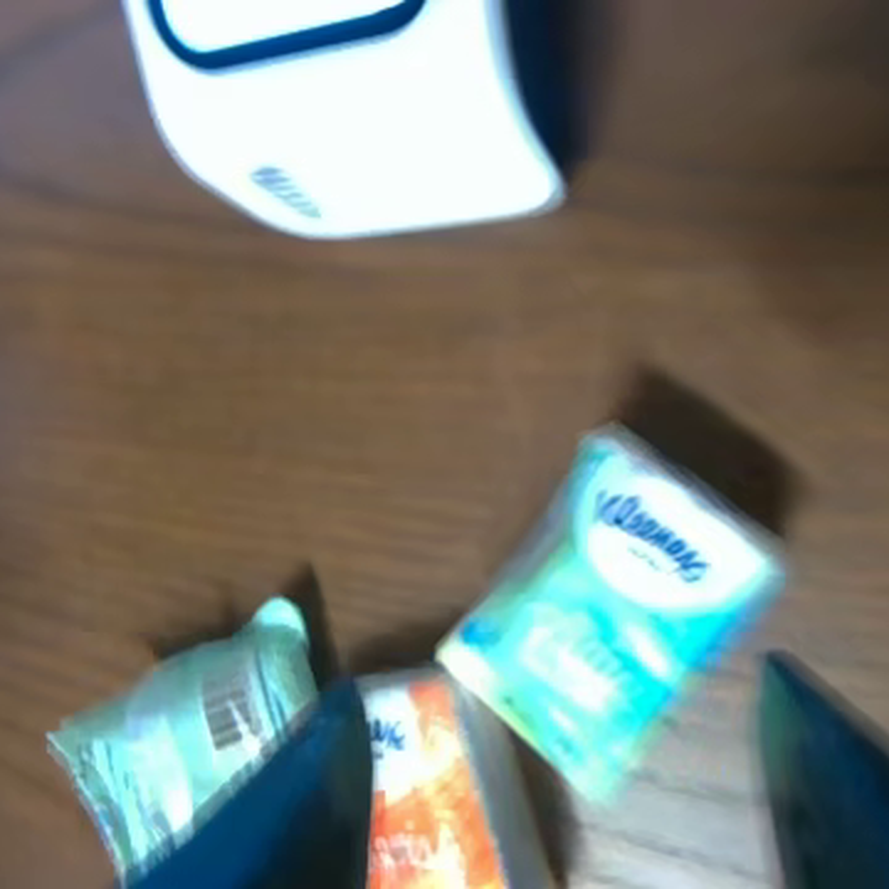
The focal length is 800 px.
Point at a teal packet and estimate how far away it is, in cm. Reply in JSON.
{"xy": [643, 576], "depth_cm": 18.1}
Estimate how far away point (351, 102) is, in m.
0.17
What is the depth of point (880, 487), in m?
0.19
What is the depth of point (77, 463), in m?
0.28
